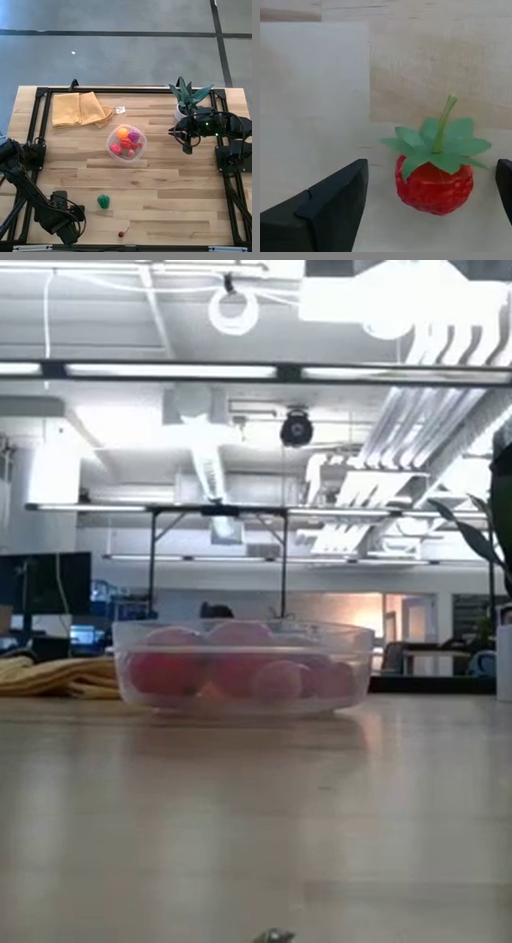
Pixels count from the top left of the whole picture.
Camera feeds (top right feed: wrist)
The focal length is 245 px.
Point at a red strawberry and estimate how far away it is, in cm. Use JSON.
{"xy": [435, 185], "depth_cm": 8.6}
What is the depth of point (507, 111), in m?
0.103
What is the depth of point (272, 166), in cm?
12.8
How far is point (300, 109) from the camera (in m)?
0.117
